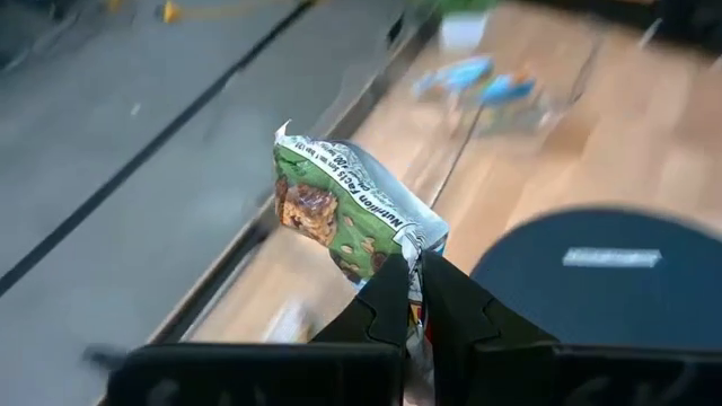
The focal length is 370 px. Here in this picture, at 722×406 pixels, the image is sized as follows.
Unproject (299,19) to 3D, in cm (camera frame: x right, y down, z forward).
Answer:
(-39.3, -113.5, 220.2)

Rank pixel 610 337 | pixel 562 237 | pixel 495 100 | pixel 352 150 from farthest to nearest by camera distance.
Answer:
1. pixel 495 100
2. pixel 562 237
3. pixel 610 337
4. pixel 352 150

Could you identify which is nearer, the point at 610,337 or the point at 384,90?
the point at 610,337

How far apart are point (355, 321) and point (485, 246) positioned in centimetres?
39.1

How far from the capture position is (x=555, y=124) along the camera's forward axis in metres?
0.514

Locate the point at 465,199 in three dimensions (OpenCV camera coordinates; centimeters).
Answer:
(12.8, -1.0, 46.4)

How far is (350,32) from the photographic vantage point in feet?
6.827

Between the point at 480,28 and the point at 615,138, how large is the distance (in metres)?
0.251

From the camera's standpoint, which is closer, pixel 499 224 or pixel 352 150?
pixel 352 150

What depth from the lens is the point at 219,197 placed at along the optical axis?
5.192ft

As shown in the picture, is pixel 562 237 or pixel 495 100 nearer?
pixel 562 237

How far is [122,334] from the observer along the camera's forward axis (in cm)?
130.0

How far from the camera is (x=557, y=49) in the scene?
1.949 ft

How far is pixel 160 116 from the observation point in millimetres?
1874

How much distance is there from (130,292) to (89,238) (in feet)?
1.155

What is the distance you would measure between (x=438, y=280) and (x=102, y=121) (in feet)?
7.632

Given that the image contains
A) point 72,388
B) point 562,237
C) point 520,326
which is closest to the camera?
point 520,326

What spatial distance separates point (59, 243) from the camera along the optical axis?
4.990 feet

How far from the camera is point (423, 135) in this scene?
1.713ft

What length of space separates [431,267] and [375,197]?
39 mm

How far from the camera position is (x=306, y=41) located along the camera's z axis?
6.842 feet

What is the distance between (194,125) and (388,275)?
1.979 m

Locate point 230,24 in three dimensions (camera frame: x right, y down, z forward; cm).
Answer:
(-82.6, -113.0, 224.2)
